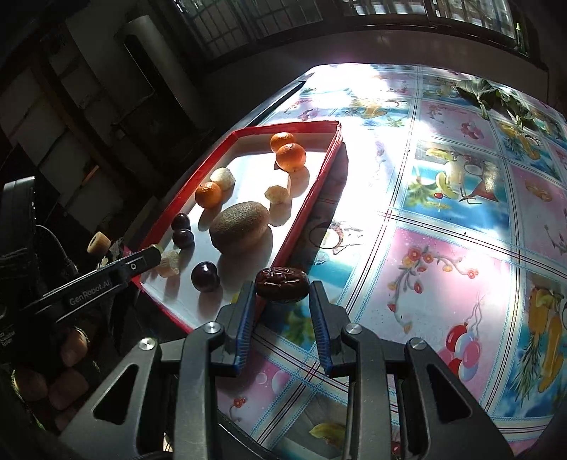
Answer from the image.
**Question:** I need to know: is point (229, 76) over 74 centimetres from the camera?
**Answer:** Yes.

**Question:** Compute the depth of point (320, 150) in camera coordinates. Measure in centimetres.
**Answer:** 27.2

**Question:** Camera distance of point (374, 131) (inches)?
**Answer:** 10.3

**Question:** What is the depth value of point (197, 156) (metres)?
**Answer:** 1.321

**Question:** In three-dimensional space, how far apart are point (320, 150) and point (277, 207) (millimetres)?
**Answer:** 105

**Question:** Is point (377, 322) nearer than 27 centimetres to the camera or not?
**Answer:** Yes.

